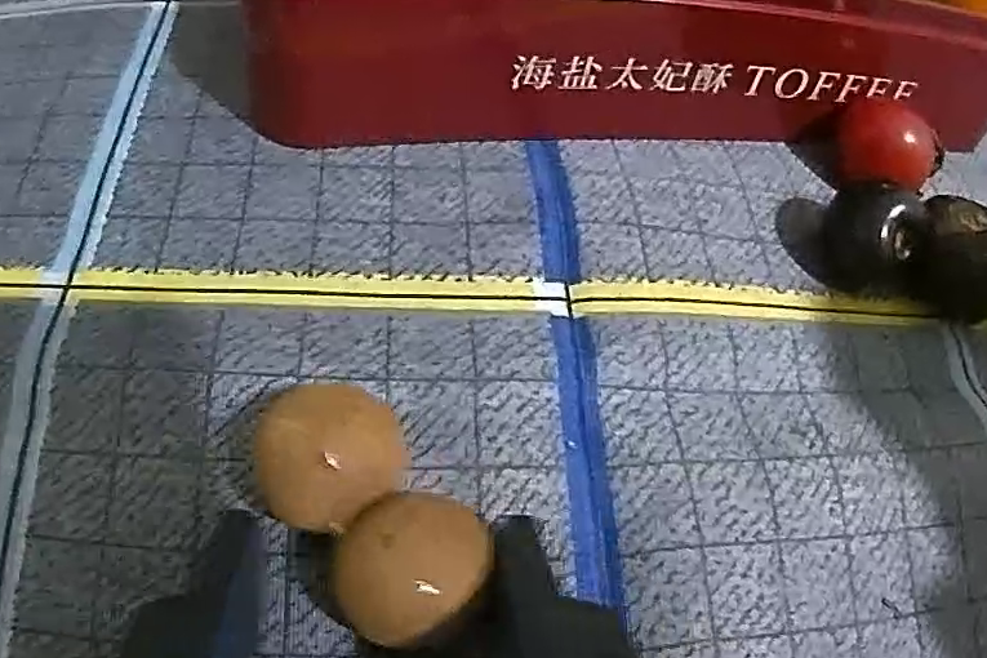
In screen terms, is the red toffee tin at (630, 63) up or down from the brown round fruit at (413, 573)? up
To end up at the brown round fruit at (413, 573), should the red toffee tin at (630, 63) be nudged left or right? left
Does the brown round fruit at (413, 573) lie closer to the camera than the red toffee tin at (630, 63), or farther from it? closer
